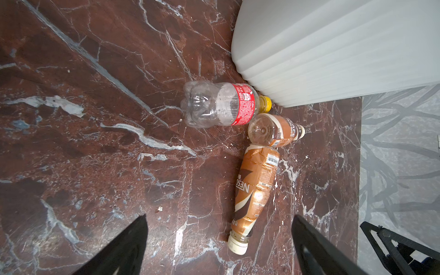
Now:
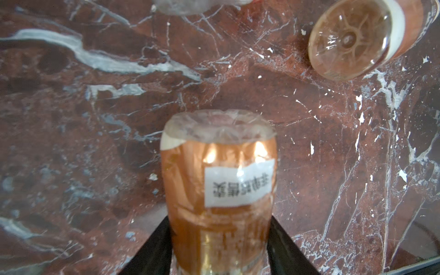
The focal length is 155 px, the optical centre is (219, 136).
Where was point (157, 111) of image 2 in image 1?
[171, 170]
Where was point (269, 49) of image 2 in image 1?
[231, 144]
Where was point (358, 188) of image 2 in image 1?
[275, 228]
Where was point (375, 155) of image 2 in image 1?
[284, 208]
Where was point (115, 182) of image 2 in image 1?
[138, 210]
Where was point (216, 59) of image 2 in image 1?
[205, 146]
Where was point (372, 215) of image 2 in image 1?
[284, 249]
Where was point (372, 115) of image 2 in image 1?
[281, 183]
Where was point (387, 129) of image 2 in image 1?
[290, 193]
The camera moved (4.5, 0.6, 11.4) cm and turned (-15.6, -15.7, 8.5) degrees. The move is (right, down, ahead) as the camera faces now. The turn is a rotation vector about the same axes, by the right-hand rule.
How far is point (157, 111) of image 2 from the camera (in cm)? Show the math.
Match in image 1: (171, 170)
Lens distortion: small
With the camera's turn undone = (171, 170) rotated by (15.6, 15.7, -8.5) degrees = (218, 130)
Shift in x = 218 − 157 = 61 px
Pixels from centre = 218 − 219 = -1 px
Depth = (focal length × move right − pixels from centre × move ahead) / shift = (155 × 4.5 − (-1) × 11.4) / 61 = (697.5 − (-11.4)) / 61 = 708.9 / 61 = 11.6 cm
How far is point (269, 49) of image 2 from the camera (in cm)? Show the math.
Match in image 1: (231, 144)
Lens distortion: small, but non-square pixels can throw off triangulation
Depth ≈ 14.3 cm
